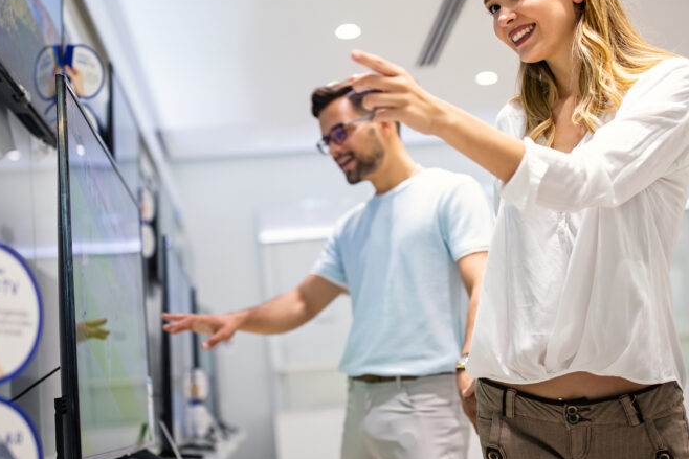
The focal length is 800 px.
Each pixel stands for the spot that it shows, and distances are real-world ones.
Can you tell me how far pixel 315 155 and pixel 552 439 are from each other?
627 centimetres

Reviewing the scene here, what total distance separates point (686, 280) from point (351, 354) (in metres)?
5.32

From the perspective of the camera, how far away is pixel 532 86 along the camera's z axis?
138cm

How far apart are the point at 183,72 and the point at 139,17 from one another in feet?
2.73

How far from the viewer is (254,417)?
6.76 meters

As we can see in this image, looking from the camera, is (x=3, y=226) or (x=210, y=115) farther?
(x=210, y=115)

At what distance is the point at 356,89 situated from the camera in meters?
1.03

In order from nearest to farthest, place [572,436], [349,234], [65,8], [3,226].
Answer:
[572,436]
[3,226]
[349,234]
[65,8]

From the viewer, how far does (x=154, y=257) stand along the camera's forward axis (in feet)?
13.6

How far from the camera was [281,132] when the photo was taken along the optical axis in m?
6.65

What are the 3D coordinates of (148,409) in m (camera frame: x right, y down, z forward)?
(-0.50, 0.46, 2.00)

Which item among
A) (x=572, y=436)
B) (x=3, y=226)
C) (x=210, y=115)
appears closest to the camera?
(x=572, y=436)

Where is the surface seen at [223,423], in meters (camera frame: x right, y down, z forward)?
(-0.80, 1.28, 5.17)

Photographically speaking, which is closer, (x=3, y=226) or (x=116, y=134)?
(x=3, y=226)

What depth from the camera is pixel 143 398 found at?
1.96 metres

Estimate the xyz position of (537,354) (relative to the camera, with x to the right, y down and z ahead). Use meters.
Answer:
(0.28, 0.18, 1.15)

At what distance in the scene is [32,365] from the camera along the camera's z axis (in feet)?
5.68

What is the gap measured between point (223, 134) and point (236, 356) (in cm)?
190

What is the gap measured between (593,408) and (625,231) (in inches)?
10.1

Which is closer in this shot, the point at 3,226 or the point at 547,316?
the point at 547,316

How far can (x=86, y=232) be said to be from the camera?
142cm

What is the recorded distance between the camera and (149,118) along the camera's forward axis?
18.1 ft

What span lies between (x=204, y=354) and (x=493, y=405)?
3574 millimetres
